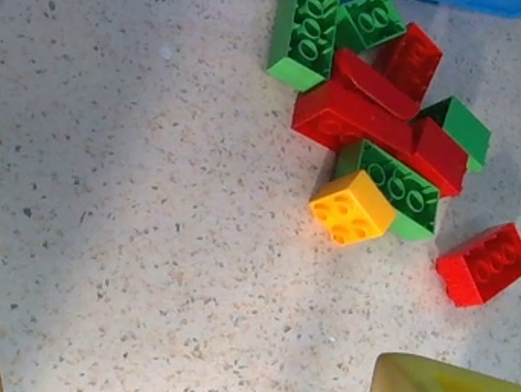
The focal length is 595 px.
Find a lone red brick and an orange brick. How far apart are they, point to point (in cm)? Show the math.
Lone red brick: pixel (481, 264), depth ≈ 35.8 cm
Orange brick: pixel (352, 208), depth ≈ 30.9 cm
Gap in the image plane ≈ 10.1 cm
Depth gap = 35.8 − 30.9 = 4.9 cm
Total distance = √(gap in the image plane² + depth gap²) = √(10.1² + 4.9²) = 11.2 cm
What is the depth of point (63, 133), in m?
0.274
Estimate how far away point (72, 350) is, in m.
0.246
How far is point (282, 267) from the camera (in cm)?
31.0
